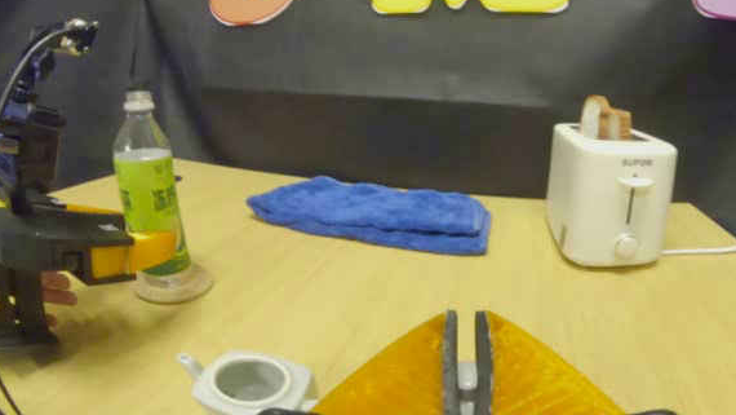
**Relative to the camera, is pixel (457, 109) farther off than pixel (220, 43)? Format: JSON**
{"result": false}

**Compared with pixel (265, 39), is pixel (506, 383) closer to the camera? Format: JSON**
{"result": true}

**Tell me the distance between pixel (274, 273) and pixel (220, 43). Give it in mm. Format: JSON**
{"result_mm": 674}

